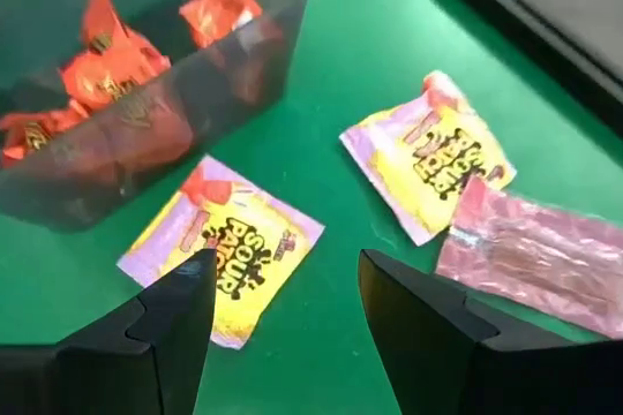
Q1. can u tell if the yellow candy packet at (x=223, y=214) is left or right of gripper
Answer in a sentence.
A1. To bring the tool in line with the yellow candy packet at (x=223, y=214), nudge it left.

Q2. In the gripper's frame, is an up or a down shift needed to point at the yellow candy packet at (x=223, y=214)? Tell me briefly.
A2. Move down.

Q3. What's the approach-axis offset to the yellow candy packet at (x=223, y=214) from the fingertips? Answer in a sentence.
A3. The remaining forward travel before the fingers are even with the yellow candy packet at (x=223, y=214) is 9.7 centimeters.

